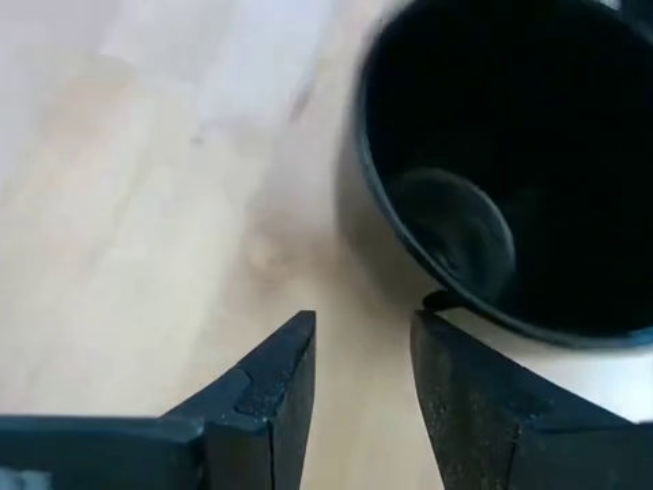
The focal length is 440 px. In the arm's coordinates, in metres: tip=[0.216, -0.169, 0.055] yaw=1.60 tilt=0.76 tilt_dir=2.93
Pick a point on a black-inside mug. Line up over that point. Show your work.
Black-inside mug: at (524, 225)
Where the gripper would land: (310, 363)
Gap right in the picture ≈ 0.077 m
Gap up in the picture ≈ 0.050 m
Picture right, in the arm's axes = (cos(yaw), sin(yaw)) = (cos(1.60), sin(1.60)) = (-0.029, 1.000)
Picture up, in the arm's axes = (-sin(yaw), cos(yaw)) = (-1.000, -0.029)
Move = gap right * picture right + gap up * picture up = 0.077 * (-0.029, 1.000) + 0.050 * (-1.000, -0.029) = (-0.052, 0.076) m
New position = tip + move = (0.216, -0.169) + (-0.052, 0.076) = (0.164, -0.093) m
Distance to move = sqrt((-0.052)^2 + 0.076^2) = 0.092 m
Lined up before moving (within 0.02 m)? 0.092 >= 0.02, so no
